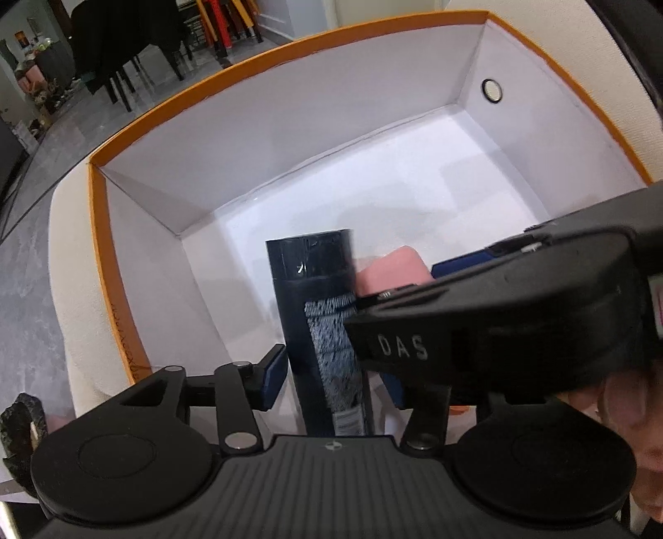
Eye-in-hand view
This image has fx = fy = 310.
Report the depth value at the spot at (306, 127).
195 millimeters

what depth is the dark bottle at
128 millimeters

